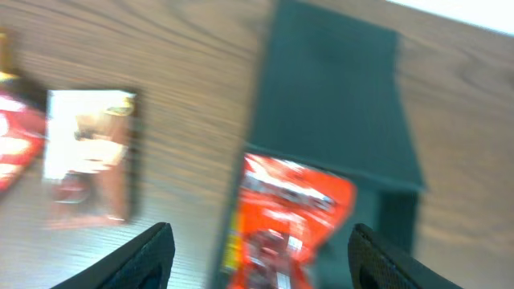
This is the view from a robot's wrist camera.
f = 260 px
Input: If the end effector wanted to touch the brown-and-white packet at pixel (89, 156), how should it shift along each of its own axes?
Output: Left: 181 millimeters, down: 61 millimeters, forward: 171 millimeters
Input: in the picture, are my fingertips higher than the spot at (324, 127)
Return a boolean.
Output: False
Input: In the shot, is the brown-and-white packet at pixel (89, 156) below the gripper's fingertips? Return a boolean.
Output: False
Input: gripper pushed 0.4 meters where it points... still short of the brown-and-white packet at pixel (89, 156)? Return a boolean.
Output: False
